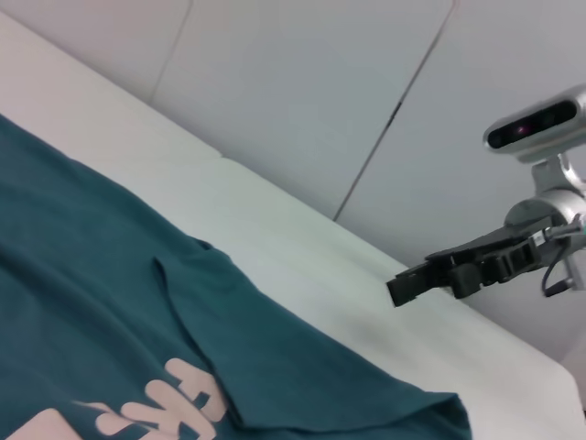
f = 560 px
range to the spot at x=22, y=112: 627 mm
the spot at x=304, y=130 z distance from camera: 859 mm
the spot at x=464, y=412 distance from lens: 446 mm
